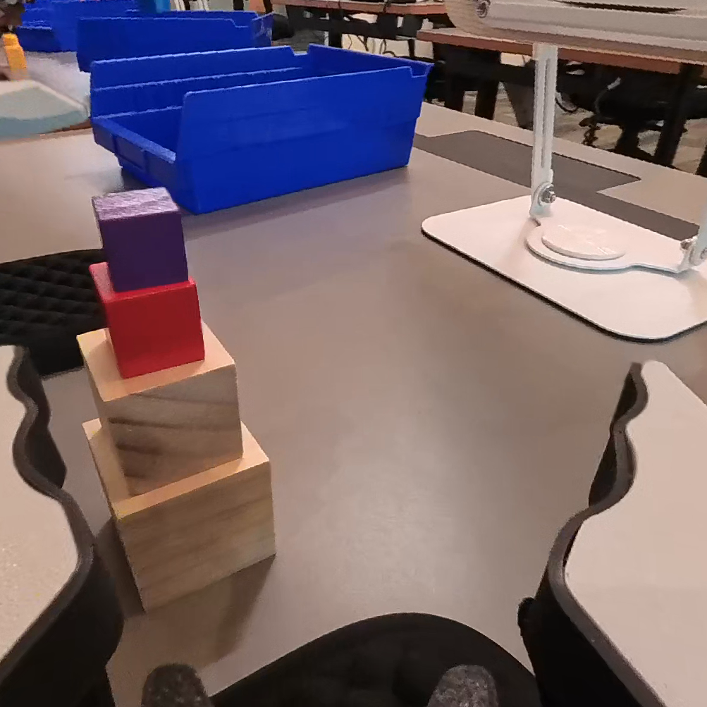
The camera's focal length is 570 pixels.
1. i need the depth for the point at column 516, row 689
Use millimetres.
161 millimetres
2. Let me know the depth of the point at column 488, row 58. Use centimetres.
224.6 centimetres
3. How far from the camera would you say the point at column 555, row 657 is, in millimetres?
70 millimetres
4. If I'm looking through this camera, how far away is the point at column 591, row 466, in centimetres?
26.3 centimetres
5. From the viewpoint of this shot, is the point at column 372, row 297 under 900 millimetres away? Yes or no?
Yes
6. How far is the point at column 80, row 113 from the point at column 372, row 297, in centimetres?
20.6 centimetres
